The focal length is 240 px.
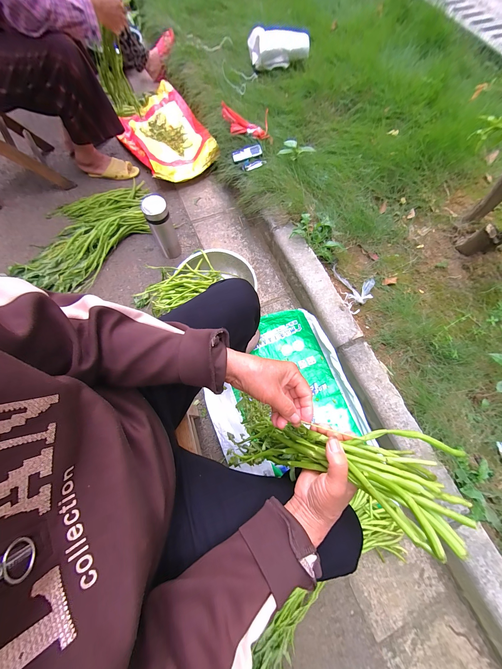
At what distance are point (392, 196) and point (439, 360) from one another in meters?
0.75

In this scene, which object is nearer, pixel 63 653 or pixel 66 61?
pixel 63 653

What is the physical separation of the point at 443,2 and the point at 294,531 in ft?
8.81

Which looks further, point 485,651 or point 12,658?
point 485,651

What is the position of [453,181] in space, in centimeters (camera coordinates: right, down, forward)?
(94.4, -71.4, 110.4)

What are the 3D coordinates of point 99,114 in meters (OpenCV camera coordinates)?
(-0.546, -0.795, 0.854)

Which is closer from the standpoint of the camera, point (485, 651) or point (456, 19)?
point (485, 651)

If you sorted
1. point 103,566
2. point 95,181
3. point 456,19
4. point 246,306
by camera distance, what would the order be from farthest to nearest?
point 456,19, point 95,181, point 246,306, point 103,566

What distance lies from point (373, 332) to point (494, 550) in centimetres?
63.8

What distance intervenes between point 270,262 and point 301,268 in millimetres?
199

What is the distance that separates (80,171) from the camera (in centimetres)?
110.3

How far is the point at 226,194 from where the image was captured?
3.734 feet

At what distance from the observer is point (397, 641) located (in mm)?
648

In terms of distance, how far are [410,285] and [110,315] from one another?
3.433 feet

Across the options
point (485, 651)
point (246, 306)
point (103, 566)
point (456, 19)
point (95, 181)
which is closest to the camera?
point (103, 566)

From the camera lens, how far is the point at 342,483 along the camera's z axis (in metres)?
0.27

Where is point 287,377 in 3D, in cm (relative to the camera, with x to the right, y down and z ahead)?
(4.7, 5.6, 31.0)

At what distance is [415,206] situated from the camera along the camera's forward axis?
1060 mm

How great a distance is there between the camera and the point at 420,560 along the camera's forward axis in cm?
69.8

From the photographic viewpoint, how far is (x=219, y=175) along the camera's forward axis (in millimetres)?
1056

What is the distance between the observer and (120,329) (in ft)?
0.95

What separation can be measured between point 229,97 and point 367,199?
0.80 metres

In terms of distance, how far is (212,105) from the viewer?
3.491 ft
